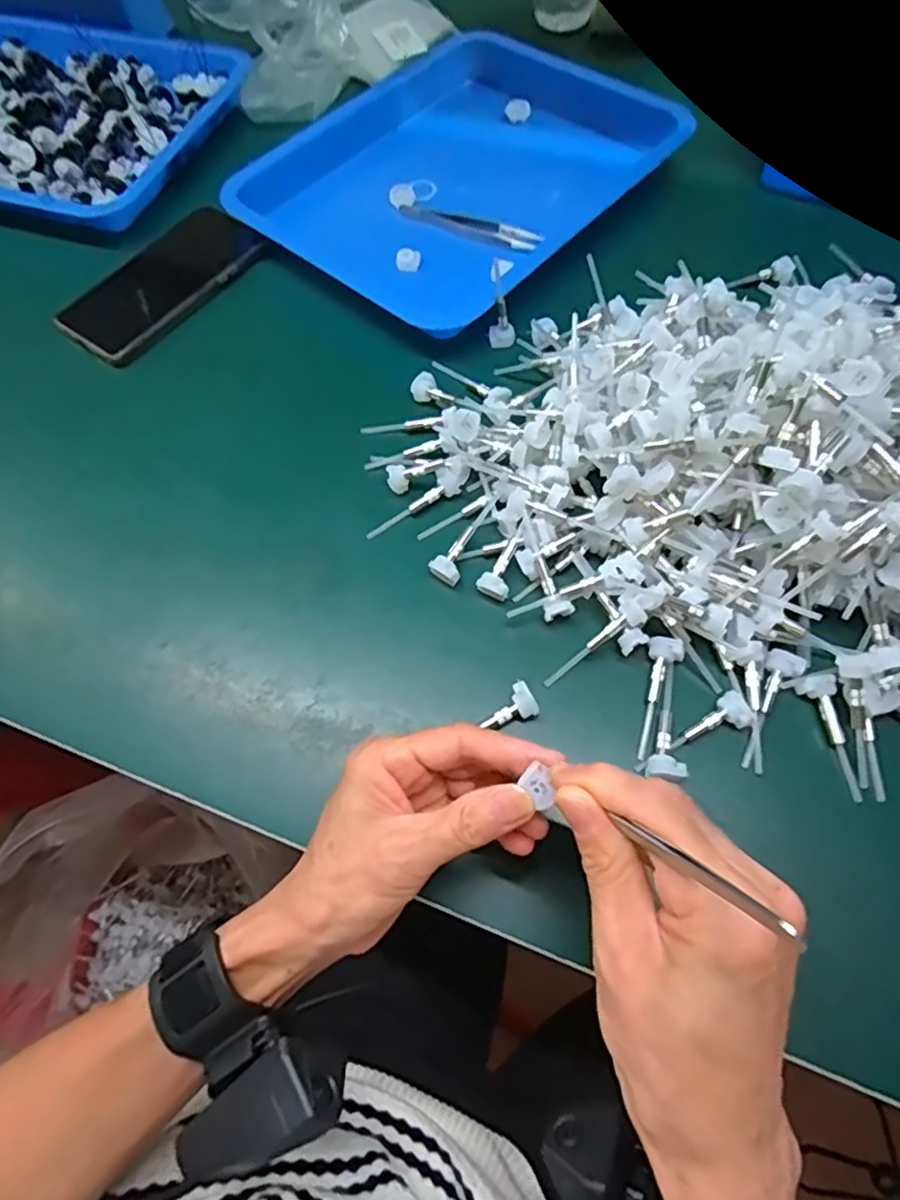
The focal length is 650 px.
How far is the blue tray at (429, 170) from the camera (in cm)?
54.1
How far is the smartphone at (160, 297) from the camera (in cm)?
50.7
